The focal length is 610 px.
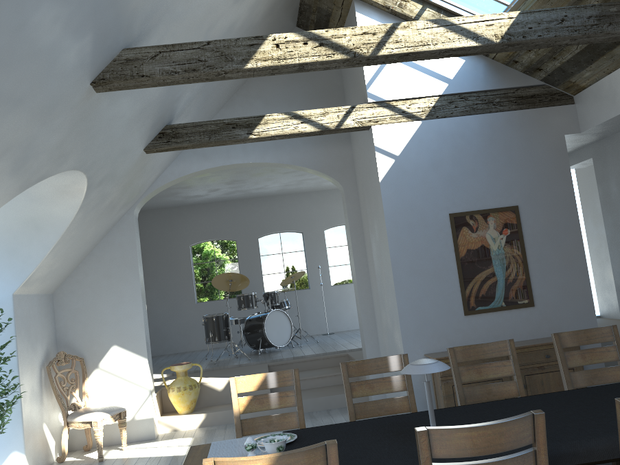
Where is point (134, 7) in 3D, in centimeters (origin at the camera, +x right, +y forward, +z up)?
(-114, 391, 146)

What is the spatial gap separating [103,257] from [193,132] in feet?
6.88

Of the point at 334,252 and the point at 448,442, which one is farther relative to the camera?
the point at 334,252

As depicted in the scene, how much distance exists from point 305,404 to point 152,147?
3611 mm

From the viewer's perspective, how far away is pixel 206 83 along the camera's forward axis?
247 inches

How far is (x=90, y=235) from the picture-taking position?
6706 mm

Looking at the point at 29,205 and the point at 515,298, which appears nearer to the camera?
the point at 29,205

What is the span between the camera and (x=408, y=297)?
6.18 m

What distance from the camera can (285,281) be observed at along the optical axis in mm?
10800

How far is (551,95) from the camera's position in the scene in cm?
654

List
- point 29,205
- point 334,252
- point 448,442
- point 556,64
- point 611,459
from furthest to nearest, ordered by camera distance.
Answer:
point 334,252, point 556,64, point 29,205, point 611,459, point 448,442

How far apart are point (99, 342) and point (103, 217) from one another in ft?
5.07

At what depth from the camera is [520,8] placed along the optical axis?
572 cm

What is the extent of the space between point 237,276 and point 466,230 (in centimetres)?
457

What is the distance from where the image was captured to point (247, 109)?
24.7 ft

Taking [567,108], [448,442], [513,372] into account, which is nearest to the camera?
[448,442]

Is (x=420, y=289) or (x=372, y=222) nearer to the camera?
(x=420, y=289)

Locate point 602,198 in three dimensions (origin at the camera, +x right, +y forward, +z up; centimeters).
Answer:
(342, 720, 40)

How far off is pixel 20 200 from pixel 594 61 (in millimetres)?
5509

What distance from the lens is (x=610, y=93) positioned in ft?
19.4

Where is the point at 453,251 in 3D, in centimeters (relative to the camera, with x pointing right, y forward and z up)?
(147, 626, -19)

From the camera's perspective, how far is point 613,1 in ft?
16.0

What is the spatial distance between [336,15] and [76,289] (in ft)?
14.5
